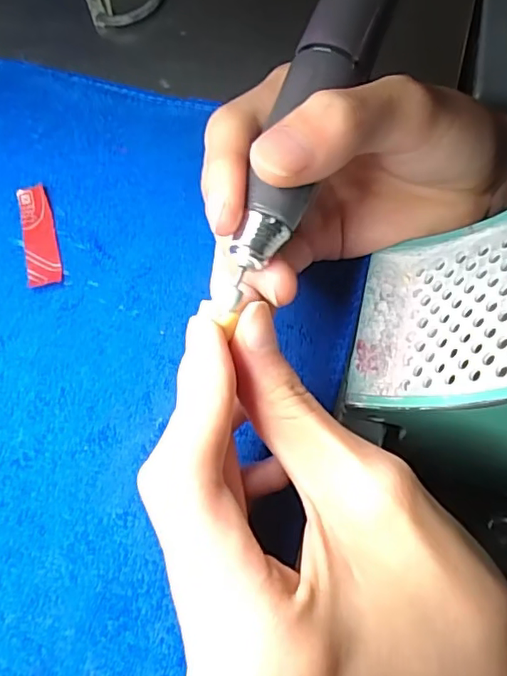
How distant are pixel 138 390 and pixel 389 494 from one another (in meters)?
0.113

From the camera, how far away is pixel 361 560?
14.8 centimetres

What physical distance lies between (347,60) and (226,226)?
70 millimetres

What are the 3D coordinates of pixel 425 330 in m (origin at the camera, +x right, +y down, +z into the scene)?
(0.067, -0.004, 0.215)

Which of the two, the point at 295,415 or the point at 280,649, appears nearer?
the point at 280,649

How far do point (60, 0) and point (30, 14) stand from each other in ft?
0.067

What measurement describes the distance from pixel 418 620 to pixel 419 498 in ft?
0.091

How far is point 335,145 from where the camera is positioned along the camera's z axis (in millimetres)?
156

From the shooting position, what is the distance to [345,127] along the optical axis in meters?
0.154

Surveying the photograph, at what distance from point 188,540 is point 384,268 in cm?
14.6

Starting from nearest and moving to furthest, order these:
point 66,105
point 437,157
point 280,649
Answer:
1. point 280,649
2. point 437,157
3. point 66,105

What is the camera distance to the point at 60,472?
21.7 centimetres

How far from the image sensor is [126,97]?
288 millimetres

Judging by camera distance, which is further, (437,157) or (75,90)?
(75,90)

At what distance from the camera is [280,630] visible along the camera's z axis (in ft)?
0.410

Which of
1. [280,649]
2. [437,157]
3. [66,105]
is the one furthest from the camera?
[66,105]

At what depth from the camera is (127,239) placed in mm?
254

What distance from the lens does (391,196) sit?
224 millimetres

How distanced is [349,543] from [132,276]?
14.8 centimetres

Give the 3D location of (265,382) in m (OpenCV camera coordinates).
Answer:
(0.004, 0.012, 0.163)

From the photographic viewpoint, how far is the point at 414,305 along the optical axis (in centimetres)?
22.4

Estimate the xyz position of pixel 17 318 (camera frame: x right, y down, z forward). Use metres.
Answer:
(-0.099, -0.010, 0.242)

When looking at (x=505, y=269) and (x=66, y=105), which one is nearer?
(x=505, y=269)
